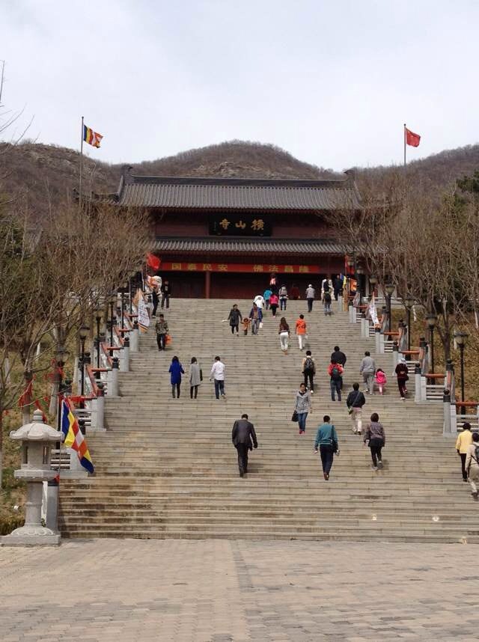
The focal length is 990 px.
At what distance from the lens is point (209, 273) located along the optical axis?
55812mm

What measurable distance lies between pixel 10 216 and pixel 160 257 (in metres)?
25.1

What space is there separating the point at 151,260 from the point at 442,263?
16922mm

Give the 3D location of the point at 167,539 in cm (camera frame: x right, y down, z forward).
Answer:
(-130, 393, 1780)

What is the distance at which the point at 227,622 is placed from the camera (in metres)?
9.12

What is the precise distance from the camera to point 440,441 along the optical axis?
23578 millimetres

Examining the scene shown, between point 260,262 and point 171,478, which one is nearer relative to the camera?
point 171,478

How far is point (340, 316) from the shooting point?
38.2m

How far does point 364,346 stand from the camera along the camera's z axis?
3350 centimetres

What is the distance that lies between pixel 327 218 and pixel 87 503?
116ft

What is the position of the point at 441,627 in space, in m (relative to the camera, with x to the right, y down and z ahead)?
(1.77, 2.69, 8.66)

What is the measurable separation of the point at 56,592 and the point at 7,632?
2.30 meters

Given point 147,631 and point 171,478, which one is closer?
point 147,631

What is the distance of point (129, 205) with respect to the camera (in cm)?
5144

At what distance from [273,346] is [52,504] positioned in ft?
53.3

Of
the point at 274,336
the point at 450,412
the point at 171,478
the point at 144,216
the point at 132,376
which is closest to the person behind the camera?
the point at 171,478

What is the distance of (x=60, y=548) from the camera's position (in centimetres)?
1619

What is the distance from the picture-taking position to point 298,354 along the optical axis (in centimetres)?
3200

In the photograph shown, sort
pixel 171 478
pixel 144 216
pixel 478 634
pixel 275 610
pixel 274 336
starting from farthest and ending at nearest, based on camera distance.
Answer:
pixel 144 216 → pixel 274 336 → pixel 171 478 → pixel 275 610 → pixel 478 634

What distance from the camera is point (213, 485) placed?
2000cm

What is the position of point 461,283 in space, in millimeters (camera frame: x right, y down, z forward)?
(7975, -1358, 35531)

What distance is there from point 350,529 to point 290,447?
4975mm

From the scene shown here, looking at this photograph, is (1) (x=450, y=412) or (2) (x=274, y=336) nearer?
(1) (x=450, y=412)
